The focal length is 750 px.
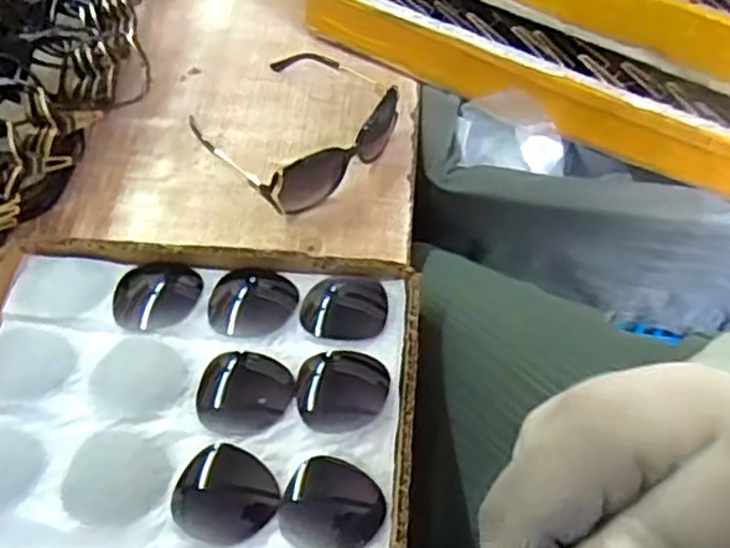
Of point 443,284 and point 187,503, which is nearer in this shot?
point 187,503

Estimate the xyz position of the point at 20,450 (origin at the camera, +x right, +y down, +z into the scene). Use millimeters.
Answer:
(-204, 105, 454)

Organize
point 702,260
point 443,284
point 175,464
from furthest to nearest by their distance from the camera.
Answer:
point 702,260 → point 443,284 → point 175,464

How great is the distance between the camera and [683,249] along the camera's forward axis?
2.058ft

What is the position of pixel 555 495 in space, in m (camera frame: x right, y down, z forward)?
(0.050, 0.058, 0.195)

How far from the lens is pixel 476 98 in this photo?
641 millimetres

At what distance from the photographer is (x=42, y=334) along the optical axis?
49.4 cm

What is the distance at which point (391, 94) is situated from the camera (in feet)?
1.986

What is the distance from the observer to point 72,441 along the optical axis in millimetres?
456

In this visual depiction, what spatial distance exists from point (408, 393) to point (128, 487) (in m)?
0.174

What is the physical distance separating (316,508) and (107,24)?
0.435 m

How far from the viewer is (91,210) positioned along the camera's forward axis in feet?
1.956

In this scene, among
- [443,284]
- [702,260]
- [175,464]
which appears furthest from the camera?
[702,260]

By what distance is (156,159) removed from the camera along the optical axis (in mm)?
627

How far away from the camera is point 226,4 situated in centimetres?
73.8

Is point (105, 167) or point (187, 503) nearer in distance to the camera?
point (187, 503)

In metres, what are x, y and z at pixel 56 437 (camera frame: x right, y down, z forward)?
(-0.185, 0.098, 0.458)

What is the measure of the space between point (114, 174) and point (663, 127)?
1.444 ft

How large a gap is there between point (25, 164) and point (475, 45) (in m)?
0.354

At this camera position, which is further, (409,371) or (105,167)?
(105,167)

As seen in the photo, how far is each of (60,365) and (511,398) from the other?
11.36 inches

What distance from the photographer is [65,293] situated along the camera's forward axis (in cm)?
51.5

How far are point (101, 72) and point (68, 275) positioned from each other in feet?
0.582
